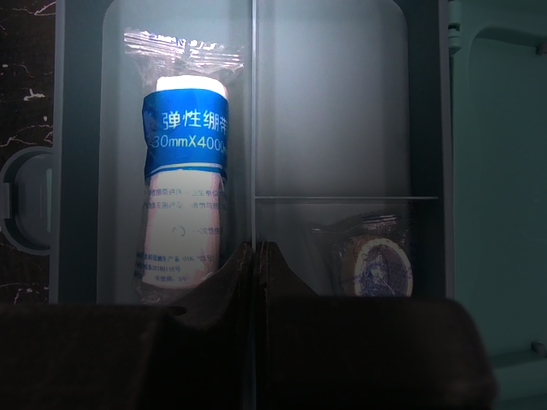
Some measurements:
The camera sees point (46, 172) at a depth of 15 cm.
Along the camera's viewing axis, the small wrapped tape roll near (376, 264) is 14 cm out.
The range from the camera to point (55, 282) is 12 cm.
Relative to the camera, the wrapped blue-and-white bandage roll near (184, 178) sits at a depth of 13 cm.
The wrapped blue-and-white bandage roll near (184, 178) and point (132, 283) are 5 cm apart.
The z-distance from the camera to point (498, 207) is 18 cm.
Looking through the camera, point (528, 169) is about 18 cm away.
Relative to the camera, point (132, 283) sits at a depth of 13 cm.
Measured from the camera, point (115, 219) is 15 cm away.
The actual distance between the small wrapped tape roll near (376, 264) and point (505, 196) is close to 10 cm.
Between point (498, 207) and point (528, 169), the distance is 3 cm.
